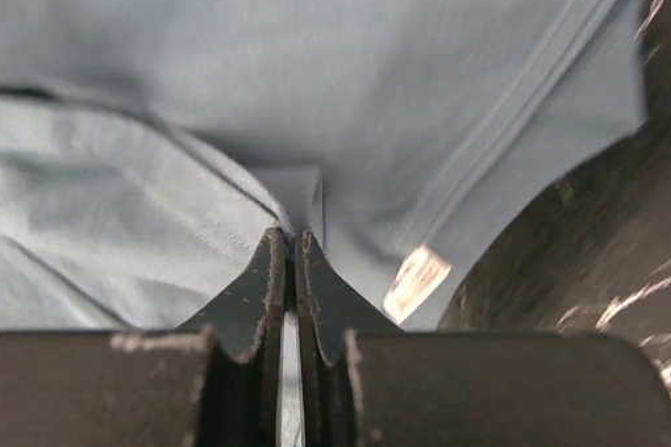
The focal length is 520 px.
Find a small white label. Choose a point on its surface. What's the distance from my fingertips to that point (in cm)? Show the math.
Where the fingertips would meet: pixel (289, 242), depth ≈ 14.9 cm
Small white label: pixel (424, 271), depth ≈ 19.4 cm
Ahead = object depth - fingertip depth = 19.4 - 14.9 = 4.5 cm
Right of the fingertips ≈ 5.0 cm
Down from the fingertips ≈ 1.7 cm
Distance = √(ahead² + right² + down²) = √(4.5² + 5.0² + 1.7²) = 6.9 cm
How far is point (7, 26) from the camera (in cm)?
22.4
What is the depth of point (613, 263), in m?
0.175
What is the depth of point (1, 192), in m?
0.195
